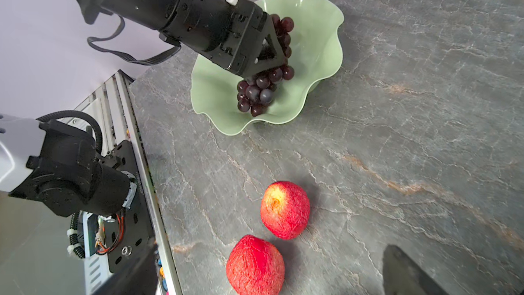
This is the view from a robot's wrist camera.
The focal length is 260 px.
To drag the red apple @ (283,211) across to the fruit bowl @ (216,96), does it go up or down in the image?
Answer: up
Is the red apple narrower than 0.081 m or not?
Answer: yes
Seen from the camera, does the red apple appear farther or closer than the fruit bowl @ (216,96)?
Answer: closer
